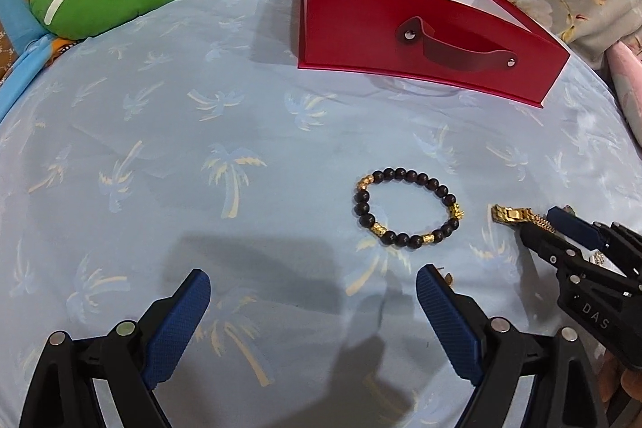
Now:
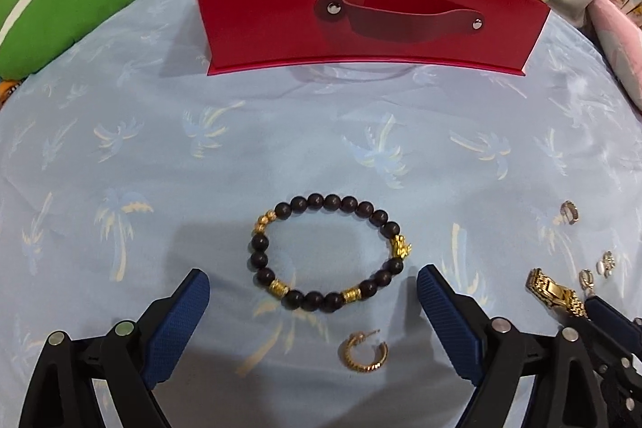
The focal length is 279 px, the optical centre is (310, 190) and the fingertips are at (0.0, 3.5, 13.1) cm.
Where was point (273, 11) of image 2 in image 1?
[364, 28]
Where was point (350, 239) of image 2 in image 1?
[423, 203]
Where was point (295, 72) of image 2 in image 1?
[372, 79]
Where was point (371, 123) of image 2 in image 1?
[432, 127]
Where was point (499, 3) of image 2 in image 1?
[531, 48]
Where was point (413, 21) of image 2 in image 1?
[467, 55]
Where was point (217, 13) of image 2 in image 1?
[319, 20]
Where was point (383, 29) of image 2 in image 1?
[446, 58]
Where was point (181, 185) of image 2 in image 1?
[291, 149]
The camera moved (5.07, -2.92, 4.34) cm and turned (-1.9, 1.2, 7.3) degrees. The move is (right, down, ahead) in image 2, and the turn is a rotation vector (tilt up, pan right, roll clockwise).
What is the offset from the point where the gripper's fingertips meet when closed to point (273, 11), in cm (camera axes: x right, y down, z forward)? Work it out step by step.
In image 1: (364, 28)
Lens distortion: too large to triangulate
Depth by eye ≈ 16.5 cm
Right of the camera ≈ -2.6 cm
Down from the camera ≈ -12.6 cm
Offset = (right, down, depth) - fingertips = (-2.6, -12.6, 16.5) - (0.0, 3.5, 13.1) = (-2.6, -16.1, 3.4) cm
If I closed now, would that point be between the fingertips? no
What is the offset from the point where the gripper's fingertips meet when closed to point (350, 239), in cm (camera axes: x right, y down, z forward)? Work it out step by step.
In image 1: (423, 203)
Lens distortion: too large to triangulate
Depth by eye ≈ 12.8 cm
Right of the camera = (x - centre x) · depth / focal length = (350 - 310) · 12.8 / 279 = 1.8 cm
Down from the camera = (y - centre y) · depth / focal length = (239 - 190) · 12.8 / 279 = 2.2 cm
Offset = (right, down, depth) - fingertips = (1.8, 2.2, 12.8) - (0.0, 3.5, 13.1) = (1.8, -1.3, -0.3) cm
If I closed now, would that point be between the fingertips? maybe
